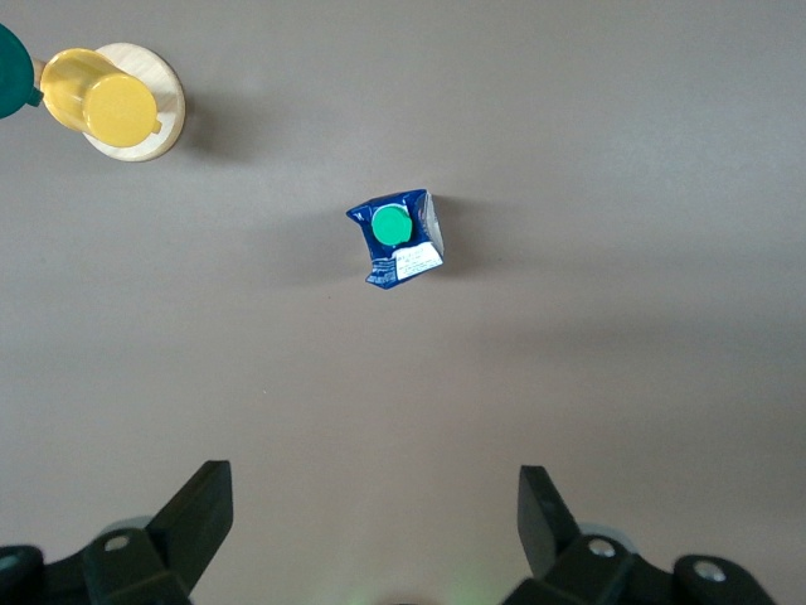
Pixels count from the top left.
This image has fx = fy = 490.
Q: If the yellow plastic cup located at (93, 97) got shoved away from the green cap located at (393, 223), would it move to the right from the camera's view?
A) no
B) yes
A: A) no
Q: If a laser pointer's dot moved from the yellow plastic cup located at (93, 97) to the green cap located at (393, 223) on a screen displaying this picture, would it travel right or left?
A) right
B) left
A: A) right
